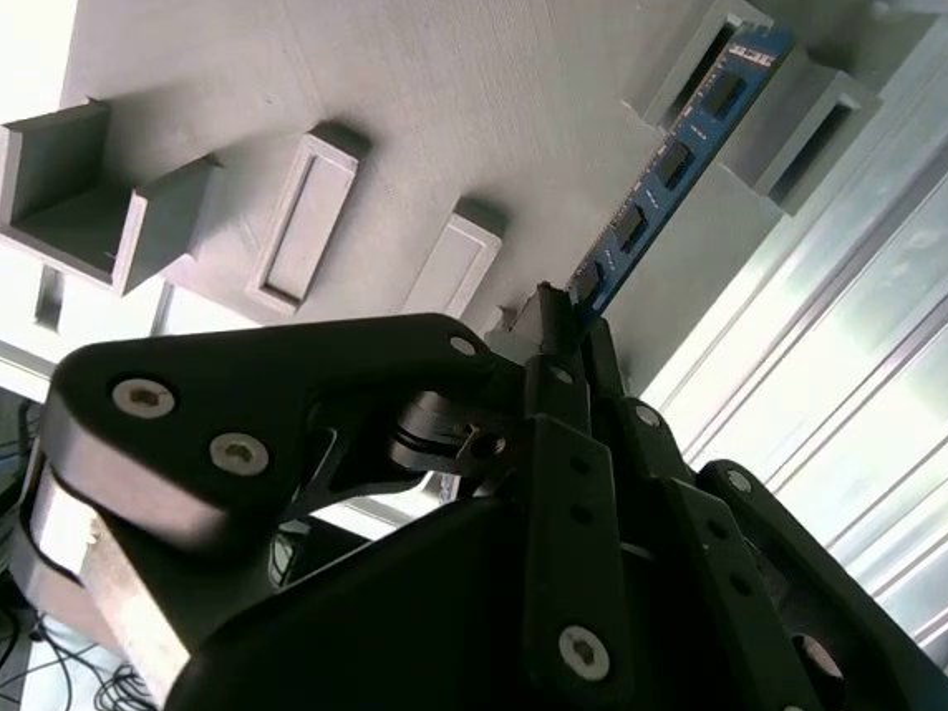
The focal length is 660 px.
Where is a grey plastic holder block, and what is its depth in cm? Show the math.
Location: (324, 169)
Edge pixels: (274, 307), (338, 128)
Size in the image = √((338 − 274)² + (307 − 128)²) = 190 px
Actual size ≈ 6.0 cm
Distance = focal length × actual size / size in the image = 660 × 6.0 / 190 = 20.8 cm
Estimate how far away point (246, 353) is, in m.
0.089
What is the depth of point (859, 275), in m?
0.217
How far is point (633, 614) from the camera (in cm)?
8.3
